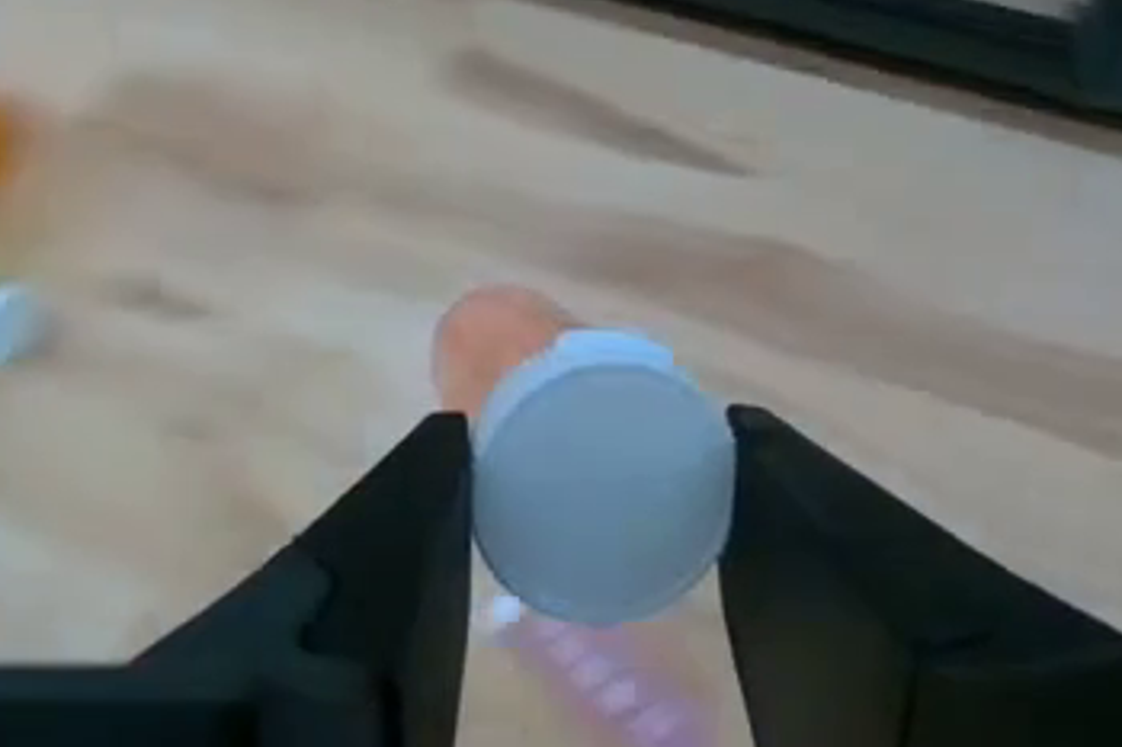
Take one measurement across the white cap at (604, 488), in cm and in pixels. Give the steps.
Physical span ≈ 2.8 cm
Opposite edges: (604, 331), (604, 623)
Span in the image = 623 − 331 = 292 px
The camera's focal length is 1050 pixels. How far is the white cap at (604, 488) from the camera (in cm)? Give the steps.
Distance = focal length × physical span ÷ span in the image = 1050 × 2.8 ÷ 292 = 10.1 cm
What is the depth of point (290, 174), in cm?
34.7
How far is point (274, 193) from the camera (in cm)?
34.6
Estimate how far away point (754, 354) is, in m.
0.305
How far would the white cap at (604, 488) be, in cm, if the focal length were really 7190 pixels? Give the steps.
Distance = focal length × physical span ÷ span in the image = 7190 × 2.8 ÷ 292 = 68.9 cm
